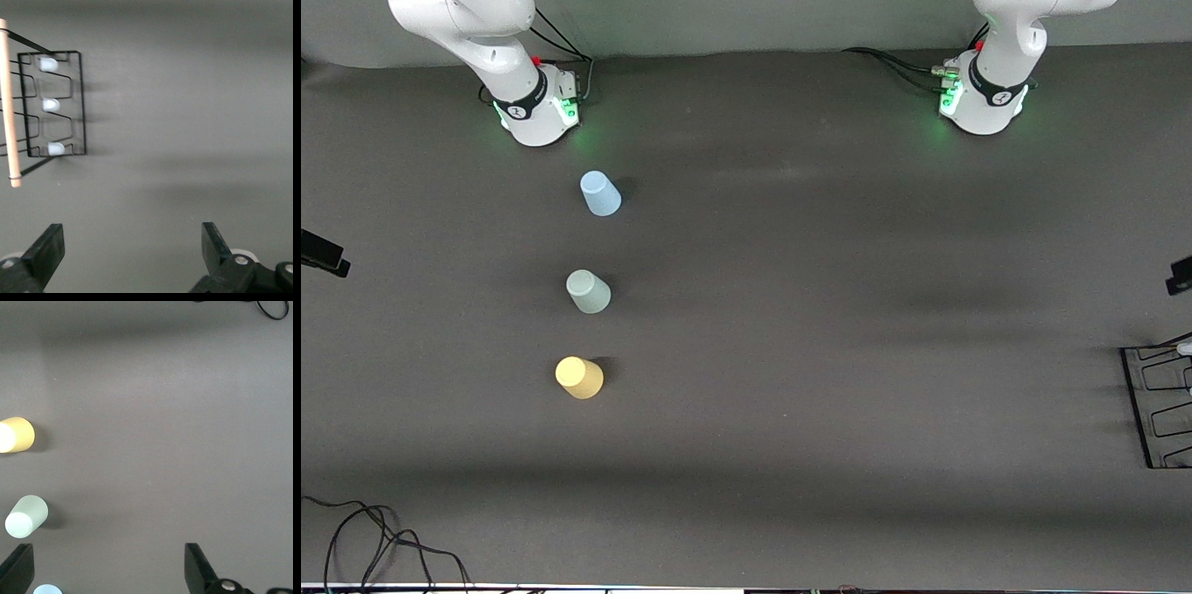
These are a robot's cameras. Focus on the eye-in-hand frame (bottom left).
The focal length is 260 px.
Grasp planning: width of the cups at (26, 515)?
a) 7 centimetres b) 4 centimetres
a)
What distance is the cups at (26, 515) from the camera at?
a) 50 centimetres b) 86 centimetres
a)
